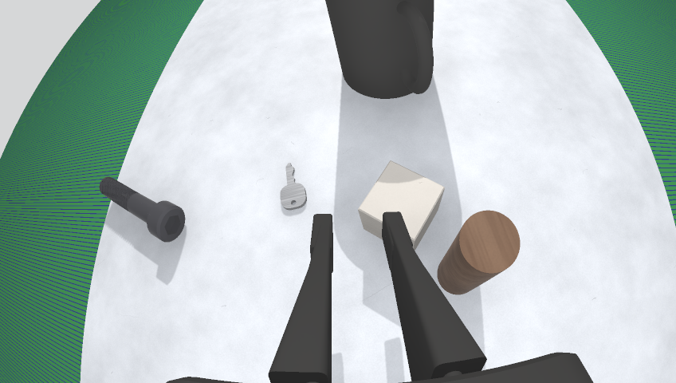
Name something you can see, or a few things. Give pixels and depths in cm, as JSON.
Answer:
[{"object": "block", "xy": [402, 198], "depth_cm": 18.0}, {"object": "cylinder", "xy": [479, 252], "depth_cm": 12.2}, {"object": "bolt", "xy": [157, 216], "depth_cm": 21.3}, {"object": "mug", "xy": [384, 45], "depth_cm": 20.7}, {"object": "key", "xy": [292, 191], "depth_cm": 23.3}]

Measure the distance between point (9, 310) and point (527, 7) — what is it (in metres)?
3.15

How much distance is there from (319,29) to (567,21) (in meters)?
0.30

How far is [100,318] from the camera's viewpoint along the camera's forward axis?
0.22 metres

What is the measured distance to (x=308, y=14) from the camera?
338mm

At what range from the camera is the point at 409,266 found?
0.373 ft

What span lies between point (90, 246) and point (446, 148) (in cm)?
195.5

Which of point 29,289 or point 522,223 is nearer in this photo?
point 522,223

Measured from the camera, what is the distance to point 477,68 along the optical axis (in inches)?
10.25

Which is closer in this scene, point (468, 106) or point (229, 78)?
point (468, 106)

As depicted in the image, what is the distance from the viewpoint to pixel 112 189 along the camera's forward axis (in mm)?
244

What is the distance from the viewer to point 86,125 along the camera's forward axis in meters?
1.93

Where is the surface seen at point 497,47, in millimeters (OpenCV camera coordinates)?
(160, -145, 269)

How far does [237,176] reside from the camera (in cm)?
25.2

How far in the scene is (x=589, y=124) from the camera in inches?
8.52

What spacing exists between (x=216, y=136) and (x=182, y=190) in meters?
0.06

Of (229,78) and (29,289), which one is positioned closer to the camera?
(229,78)

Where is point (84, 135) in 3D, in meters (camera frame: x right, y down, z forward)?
(-1.959, -0.435, 1.878)
